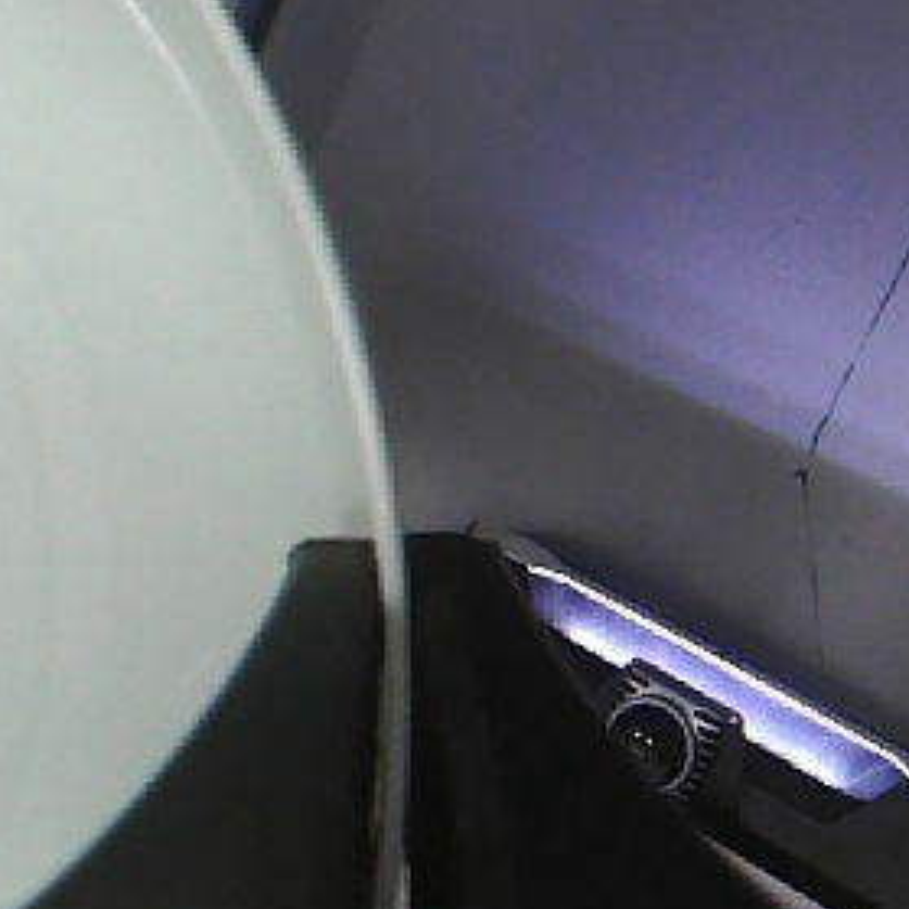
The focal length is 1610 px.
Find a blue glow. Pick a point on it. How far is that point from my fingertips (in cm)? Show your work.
Where the fingertips would meet: pixel (404, 646), depth ~ 12.0 cm
Blue glow: pixel (610, 630), depth ~ 103.8 cm
Ahead = object depth - fingertip depth = 103.8 - 12.0 = 91.8 cm
Right of the fingertips ~ 13.3 cm
Down from the fingertips ~ 21.9 cm
Total distance = sqrt(ahead**2 + right**2 + down**2) = sqrt(91.8**2 + 13.3**2 + 21.9**2) = 95.3 cm
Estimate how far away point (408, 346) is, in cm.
118.0
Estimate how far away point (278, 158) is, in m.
0.139
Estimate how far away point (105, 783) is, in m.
0.145
